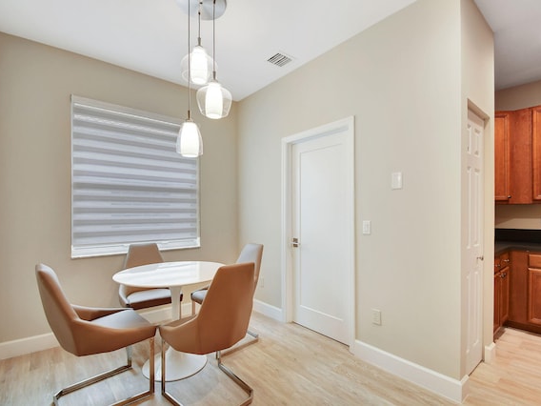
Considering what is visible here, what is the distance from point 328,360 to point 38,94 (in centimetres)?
354

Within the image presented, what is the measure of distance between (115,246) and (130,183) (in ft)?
2.27

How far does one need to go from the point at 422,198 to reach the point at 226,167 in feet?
8.45

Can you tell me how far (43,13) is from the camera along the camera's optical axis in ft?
7.47

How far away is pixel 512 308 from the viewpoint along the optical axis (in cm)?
304

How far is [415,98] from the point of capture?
7.06 ft

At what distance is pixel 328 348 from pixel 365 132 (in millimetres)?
1989

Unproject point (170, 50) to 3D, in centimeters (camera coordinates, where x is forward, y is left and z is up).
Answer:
(278, 97, 149)

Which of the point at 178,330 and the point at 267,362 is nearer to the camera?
the point at 178,330

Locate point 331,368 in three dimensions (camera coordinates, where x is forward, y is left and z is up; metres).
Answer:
(2.31, -0.50, -1.34)

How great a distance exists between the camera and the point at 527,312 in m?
2.94

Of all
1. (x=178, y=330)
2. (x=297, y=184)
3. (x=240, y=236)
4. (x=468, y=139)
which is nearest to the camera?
(x=178, y=330)

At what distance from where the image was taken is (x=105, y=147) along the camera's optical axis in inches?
118

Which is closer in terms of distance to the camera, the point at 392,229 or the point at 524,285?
the point at 392,229

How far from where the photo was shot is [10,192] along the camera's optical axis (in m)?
2.51

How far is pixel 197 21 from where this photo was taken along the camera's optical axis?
7.68 feet

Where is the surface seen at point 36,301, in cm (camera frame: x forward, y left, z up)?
(261, 214, -90)

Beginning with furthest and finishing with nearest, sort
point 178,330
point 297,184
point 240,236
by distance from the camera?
point 240,236, point 297,184, point 178,330

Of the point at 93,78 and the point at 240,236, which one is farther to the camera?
the point at 240,236

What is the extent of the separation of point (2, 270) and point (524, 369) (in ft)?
14.5

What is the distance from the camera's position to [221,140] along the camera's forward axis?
12.8ft

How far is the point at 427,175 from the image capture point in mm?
2086

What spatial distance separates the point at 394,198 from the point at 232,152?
2.42m
